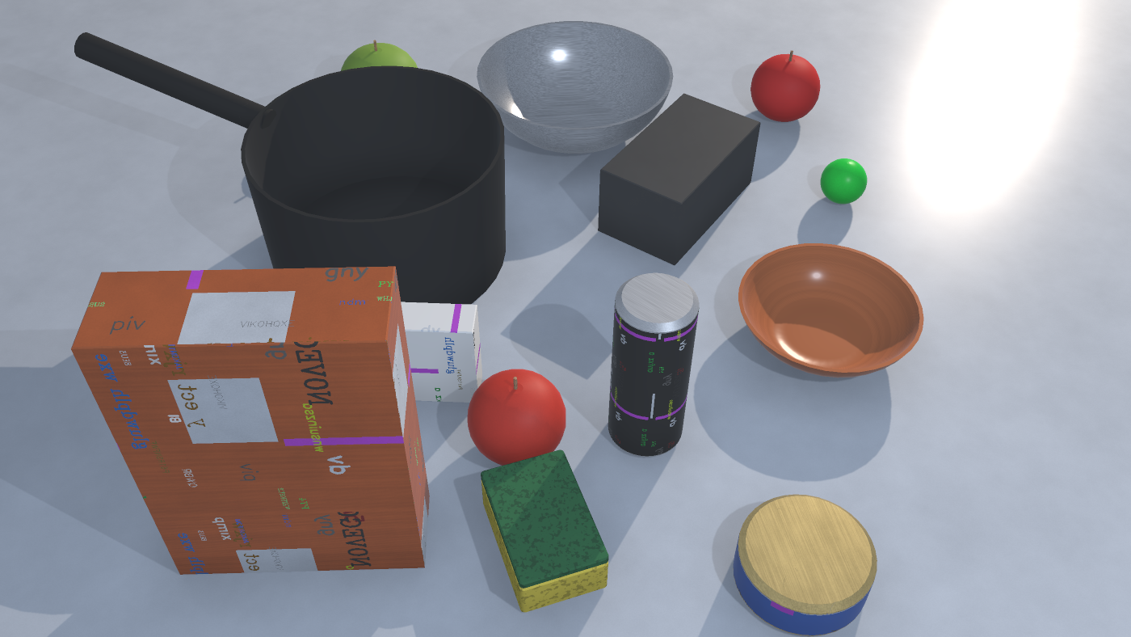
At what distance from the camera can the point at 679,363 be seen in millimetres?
677

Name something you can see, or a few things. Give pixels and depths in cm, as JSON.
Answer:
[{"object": "bowl", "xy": [830, 310], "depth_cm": 84.1}, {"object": "ball", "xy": [843, 181], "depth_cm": 91.1}]

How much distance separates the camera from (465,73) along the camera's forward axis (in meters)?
1.081

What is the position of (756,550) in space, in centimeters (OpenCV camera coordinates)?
(11.7, 14.3, 65.1)

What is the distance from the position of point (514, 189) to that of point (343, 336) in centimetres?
44.4

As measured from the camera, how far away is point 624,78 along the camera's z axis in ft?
3.402

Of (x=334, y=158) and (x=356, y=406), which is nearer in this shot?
(x=356, y=406)

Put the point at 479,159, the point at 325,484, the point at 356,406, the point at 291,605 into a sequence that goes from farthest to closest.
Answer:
1. the point at 479,159
2. the point at 291,605
3. the point at 325,484
4. the point at 356,406

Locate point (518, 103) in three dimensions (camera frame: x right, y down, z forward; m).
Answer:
(-0.046, -0.207, 1.024)

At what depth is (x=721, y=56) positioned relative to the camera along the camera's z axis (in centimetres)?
110.6

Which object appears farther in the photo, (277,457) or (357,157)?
(357,157)

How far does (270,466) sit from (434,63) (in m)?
0.607

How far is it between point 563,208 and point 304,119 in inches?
9.12

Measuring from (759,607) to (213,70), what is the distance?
777 mm

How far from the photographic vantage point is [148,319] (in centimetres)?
53.7

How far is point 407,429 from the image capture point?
1.983 ft

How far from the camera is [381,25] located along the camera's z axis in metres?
1.146

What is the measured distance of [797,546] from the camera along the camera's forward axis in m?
0.654
